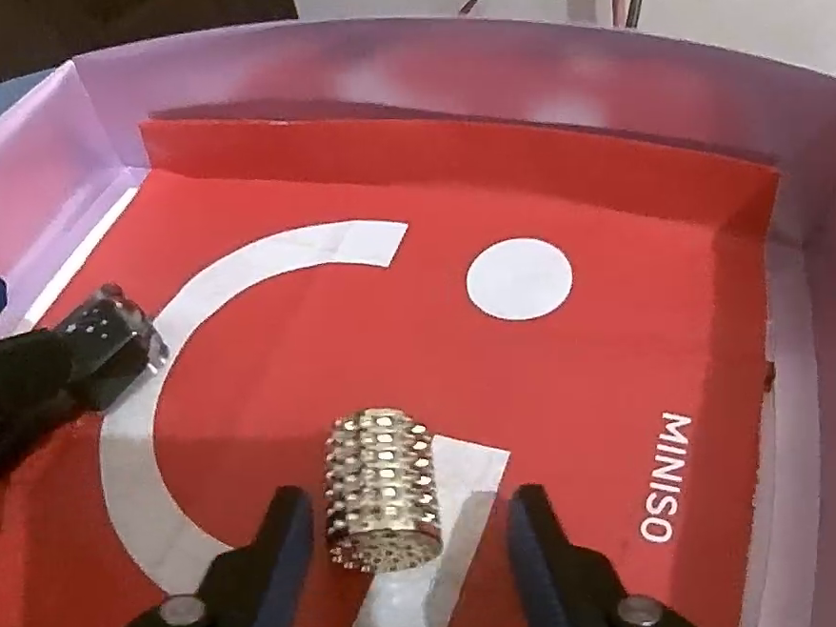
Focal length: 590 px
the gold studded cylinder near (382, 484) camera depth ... 13 cm
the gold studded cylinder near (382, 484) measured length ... 4 cm
